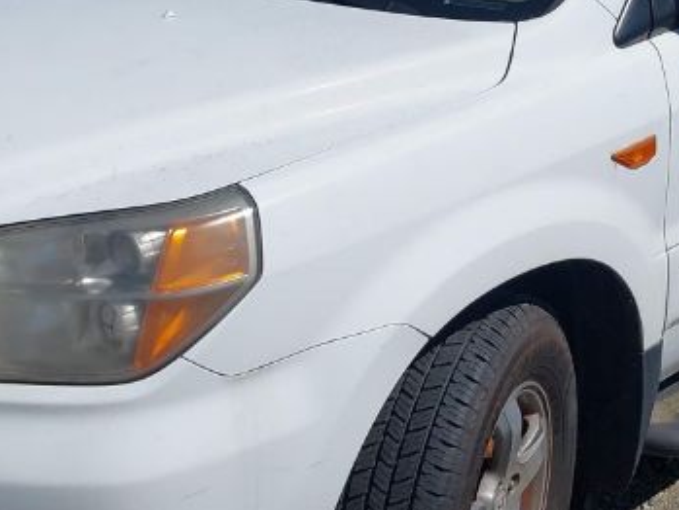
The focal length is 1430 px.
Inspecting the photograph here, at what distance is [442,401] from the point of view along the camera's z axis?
7.83 feet

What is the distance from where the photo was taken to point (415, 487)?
7.70ft

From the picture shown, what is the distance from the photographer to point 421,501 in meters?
2.35

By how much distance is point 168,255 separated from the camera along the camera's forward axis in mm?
2118

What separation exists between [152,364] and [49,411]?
0.16 metres

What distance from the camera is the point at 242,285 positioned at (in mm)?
2133

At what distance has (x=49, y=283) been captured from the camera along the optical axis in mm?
2122

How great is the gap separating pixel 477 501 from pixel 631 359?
515 mm

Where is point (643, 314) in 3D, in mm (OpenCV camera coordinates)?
(614, 120, 2866)

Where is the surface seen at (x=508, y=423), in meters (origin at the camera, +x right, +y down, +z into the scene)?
(0.32, 0.31, 2.67)

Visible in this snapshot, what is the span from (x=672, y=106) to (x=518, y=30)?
0.40 metres

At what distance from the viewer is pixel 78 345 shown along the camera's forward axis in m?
2.11

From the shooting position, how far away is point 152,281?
2.11 m

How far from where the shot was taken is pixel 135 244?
2124mm

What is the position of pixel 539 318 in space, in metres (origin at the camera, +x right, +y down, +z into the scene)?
(0.37, 0.12, 2.60)
